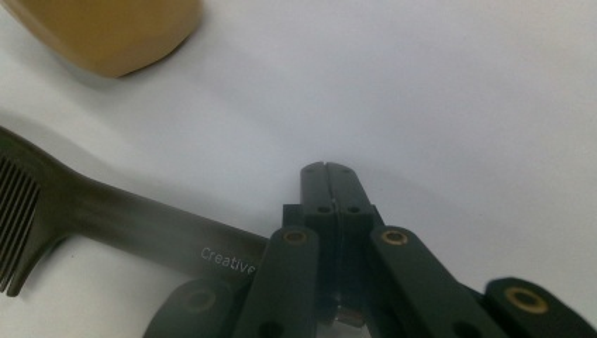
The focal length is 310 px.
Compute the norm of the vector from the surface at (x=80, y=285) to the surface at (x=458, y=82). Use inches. ~6.4 in
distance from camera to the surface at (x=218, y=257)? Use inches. ~3.2 in
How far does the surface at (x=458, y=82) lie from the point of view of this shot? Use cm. ~12.6 cm
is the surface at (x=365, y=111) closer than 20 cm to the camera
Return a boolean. true
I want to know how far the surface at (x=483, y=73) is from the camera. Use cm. ~12.7 cm
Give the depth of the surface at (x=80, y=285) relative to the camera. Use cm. ~10.7 cm
